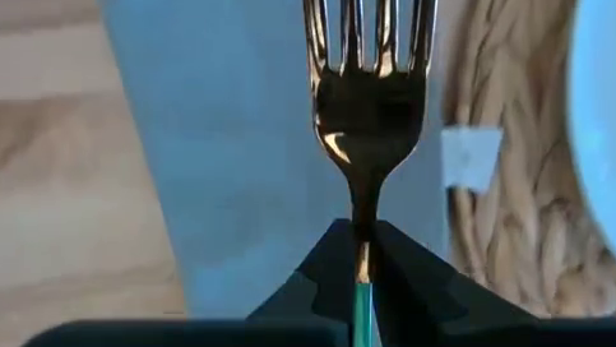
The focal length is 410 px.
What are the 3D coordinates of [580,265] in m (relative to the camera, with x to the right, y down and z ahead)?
(0.125, 0.042, 0.182)

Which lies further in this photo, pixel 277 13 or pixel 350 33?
pixel 277 13

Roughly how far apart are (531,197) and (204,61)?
0.472 ft

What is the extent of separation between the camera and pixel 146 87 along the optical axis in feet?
0.499

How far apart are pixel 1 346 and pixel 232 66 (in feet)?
0.537

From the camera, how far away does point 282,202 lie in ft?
0.563

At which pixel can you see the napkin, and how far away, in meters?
(236, 89), 0.155 meters

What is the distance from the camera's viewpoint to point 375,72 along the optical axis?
0.098 meters

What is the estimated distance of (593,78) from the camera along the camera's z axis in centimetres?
15.6

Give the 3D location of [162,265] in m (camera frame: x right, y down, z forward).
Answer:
(-0.064, 0.041, 0.186)

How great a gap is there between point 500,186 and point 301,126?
8.9 centimetres

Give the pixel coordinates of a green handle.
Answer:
(362,338)

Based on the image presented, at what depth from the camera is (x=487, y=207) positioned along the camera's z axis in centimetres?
17.6

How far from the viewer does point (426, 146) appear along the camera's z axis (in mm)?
166

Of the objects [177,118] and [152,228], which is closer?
[177,118]

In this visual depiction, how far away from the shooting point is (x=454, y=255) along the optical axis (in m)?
0.186

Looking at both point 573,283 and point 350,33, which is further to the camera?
point 573,283

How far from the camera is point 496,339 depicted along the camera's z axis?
0.042 meters

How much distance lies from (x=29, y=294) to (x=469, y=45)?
0.701 feet
